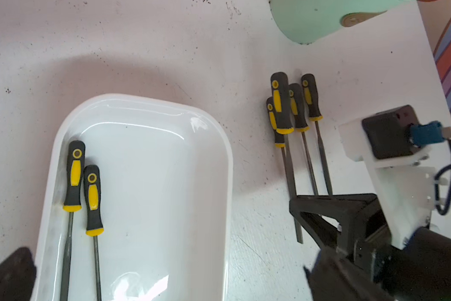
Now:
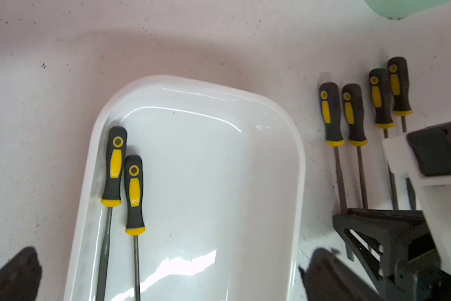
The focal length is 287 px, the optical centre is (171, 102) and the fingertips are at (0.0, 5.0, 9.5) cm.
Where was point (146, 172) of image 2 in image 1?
[103, 179]
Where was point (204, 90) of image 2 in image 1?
[152, 106]
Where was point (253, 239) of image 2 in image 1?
[198, 232]
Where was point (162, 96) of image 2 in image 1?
[115, 113]
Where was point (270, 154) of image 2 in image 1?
[208, 158]
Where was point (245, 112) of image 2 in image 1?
[187, 123]
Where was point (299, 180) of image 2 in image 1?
[228, 179]
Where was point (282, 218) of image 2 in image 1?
[218, 212]
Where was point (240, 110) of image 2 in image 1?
[183, 122]
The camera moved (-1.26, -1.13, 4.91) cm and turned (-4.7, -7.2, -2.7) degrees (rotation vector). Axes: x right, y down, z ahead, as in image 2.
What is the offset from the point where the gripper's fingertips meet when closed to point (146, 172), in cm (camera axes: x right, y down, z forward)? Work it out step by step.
Match in image 1: (103, 179)
Lens distortion: small
Corrected for the turn = (103, 179) rotated by (4.7, 7.2, 2.7) degrees = (138, 151)
Shift in y = 151 - 172 = -21 px
Pixels from centre = 151 - 102 = 49 px
Depth = (focal length * move down - pixels from centre * move ahead) / shift = (287 * (-1.13) - 49 * 4.91) / (-21) = (-324.31 - 240.59) / (-21) = -564.9 / (-21) = 26.9 cm
Right of the camera ≈ -2.4 cm
Down from the camera ≈ 6.1 cm
Offset = (right, down, depth) - fingertips = (-2.4, 6.1, 26.9) - (0.0, 5.0, 9.5) = (-2.4, 1.1, 17.4) cm
Between the fingers? no
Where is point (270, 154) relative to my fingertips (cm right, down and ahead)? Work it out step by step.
Match in image 1: (208, 158)
Lens distortion: small
Corrected for the turn = (208, 158) rotated by (4.7, 7.2, 2.7) degrees = (243, 137)
Shift in x = 243 - 270 = -27 px
Pixels from centre = 243 - 171 = 72 px
Depth = (focal length * move right - pixels from centre * move ahead) / shift = (287 * (-1.26) - 72 * 4.91) / (-27) = (-361.62 - 353.52) / (-27) = -715.14 / (-27) = 26.5 cm
Right of the camera ≈ 9.1 cm
Down from the camera ≈ 4.5 cm
Offset = (right, down, depth) - fingertips = (9.1, 4.5, 26.5) - (0.0, 5.0, 9.5) = (9.1, -0.5, 17.0) cm
Between the fingers? no
